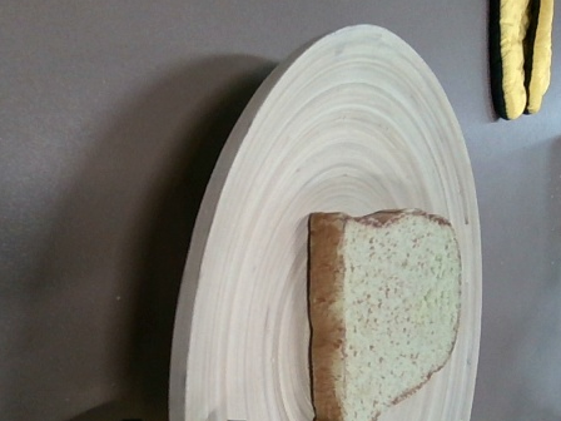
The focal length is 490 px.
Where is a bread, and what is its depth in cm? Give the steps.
Position in the image: (383, 268)
Edges: (382, 211), (388, 406)
Size in pixels = √((388 - 382)² + (406 - 211)²) = 195 px
True size ≈ 10.8 cm
Distance from the camera = focal length · true size / size in pixels = 490 · 10.8 / 195 = 27.1 cm
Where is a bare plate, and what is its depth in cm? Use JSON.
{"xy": [351, 130], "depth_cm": 24.4}
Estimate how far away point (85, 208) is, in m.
0.166
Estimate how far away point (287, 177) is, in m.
0.209
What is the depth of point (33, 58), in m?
0.150
